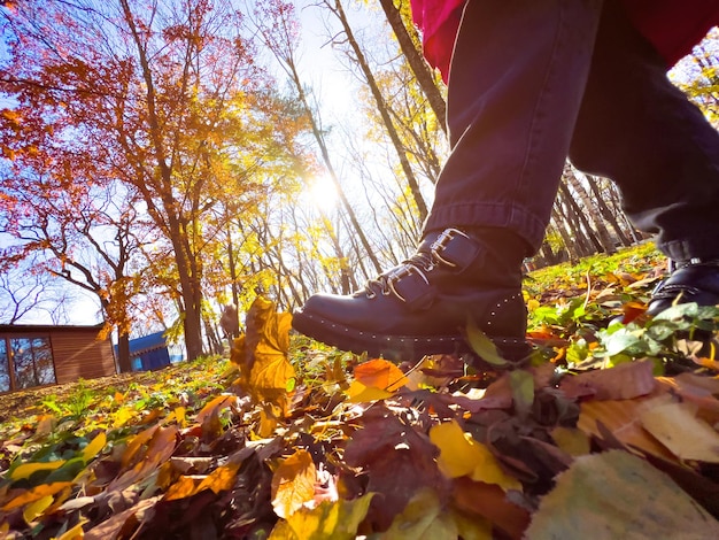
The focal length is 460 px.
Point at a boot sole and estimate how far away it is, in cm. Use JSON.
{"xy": [397, 341], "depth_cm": 54.0}
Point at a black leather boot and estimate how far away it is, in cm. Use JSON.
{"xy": [431, 300], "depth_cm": 53.8}
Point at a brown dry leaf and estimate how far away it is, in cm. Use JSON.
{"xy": [393, 463], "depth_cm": 35.5}
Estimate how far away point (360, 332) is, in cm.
55.0
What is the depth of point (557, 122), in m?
0.544
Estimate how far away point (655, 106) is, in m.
0.713
